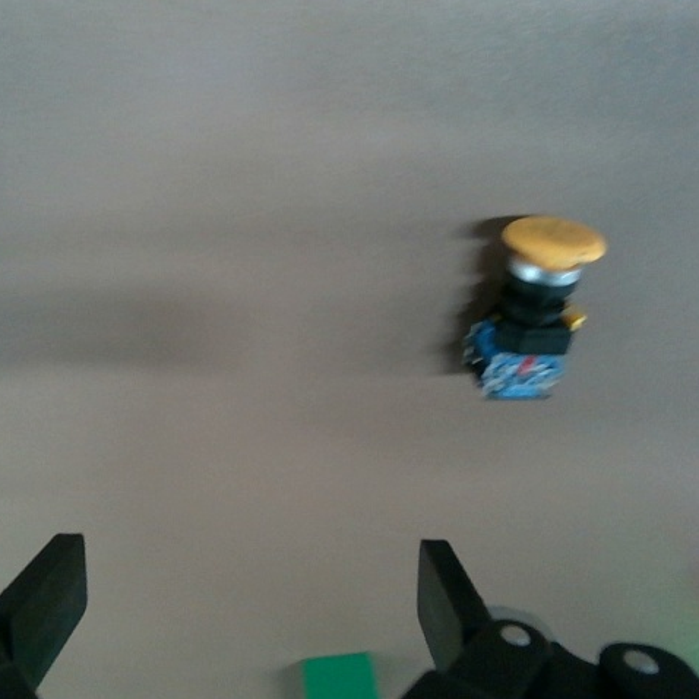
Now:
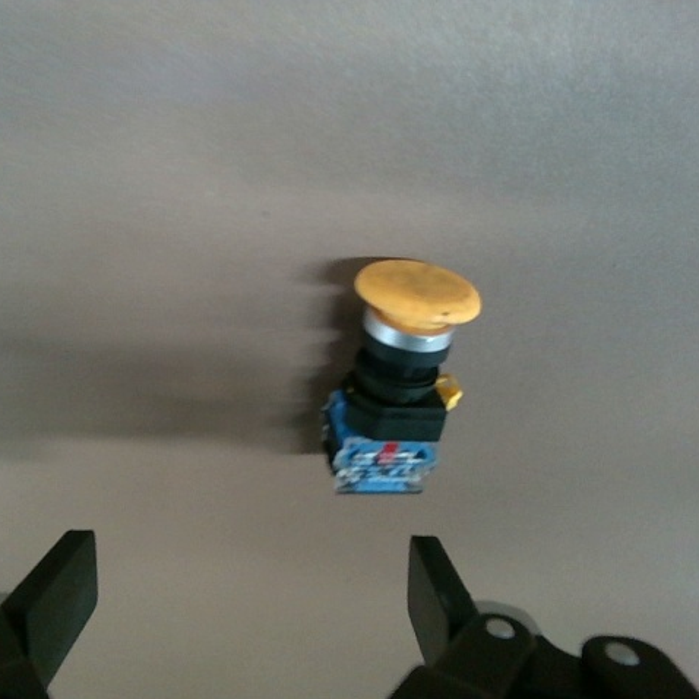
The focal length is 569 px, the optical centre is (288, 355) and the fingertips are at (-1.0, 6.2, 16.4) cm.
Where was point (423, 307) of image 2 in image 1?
[562, 251]
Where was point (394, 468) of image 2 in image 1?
[530, 378]
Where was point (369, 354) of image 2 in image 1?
[512, 290]
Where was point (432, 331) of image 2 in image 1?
[566, 269]
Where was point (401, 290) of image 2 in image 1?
[543, 239]
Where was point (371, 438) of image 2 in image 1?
[516, 353]
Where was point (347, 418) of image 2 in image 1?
[495, 340]
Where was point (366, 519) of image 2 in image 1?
[503, 421]
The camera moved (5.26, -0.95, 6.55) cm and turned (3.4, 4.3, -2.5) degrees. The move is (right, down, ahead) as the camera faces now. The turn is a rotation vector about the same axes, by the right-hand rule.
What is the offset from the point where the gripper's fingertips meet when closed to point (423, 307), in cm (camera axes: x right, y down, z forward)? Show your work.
Match in image 1: (562, 251)
Lens distortion: small
Corrected for the turn = (562, 251) rotated by (-3.4, -4.3, 2.5) degrees = (512, 299)
Disparity in x = 512 − 423 = 89 px
Pixels from centre = 512 − 288 = 224 px
Depth = (focal length × move right − pixels from centre × move ahead) / disparity = (569 × 5.26 − 224 × 6.55) / 89 = (2992.94 − 1467.2) / 89 = 1525.74 / 89 = 17.1 cm
Right of the camera = (x − centre x) × depth / focal length = (423 − 288) × 17.1 / 569 = 4.1 cm
Down from the camera = (y − centre y) × depth / focal length = (307 − 355) × 17.1 / 569 = -1.4 cm
From the fingertips = (right, down, depth) − fingertips = (4.1, -1.4, 17.1) − (-1.0, 6.2, 16.4) = (5.1, -7.6, 0.7) cm
Between the fingers? no
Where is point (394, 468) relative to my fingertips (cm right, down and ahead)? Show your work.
Match in image 1: (530, 378)
Lens distortion: small
Corrected for the turn = (530, 378) rotated by (-3.4, -4.3, 2.5) degrees = (480, 420)
Disparity in x = 480 − 394 = 86 px
Pixels from centre = 480 − 288 = 192 px
Depth = (focal length × move right − pixels from centre × move ahead) / disparity = (569 × 5.26 − 192 × 6.55) / 86 = (2992.94 − 1257.6) / 86 = 1735.34 / 86 = 20.2 cm
Right of the camera = (x − centre x) × depth / focal length = (394 − 288) × 20.2 / 569 = 3.8 cm
Down from the camera = (y − centre y) × depth / focal length = (468 − 355) × 20.2 / 569 = 4.0 cm
From the fingertips = (right, down, depth) − fingertips = (3.8, 4.0, 20.2) − (-1.0, 6.2, 16.4) = (4.8, -2.2, 3.8) cm
Between the fingers? no
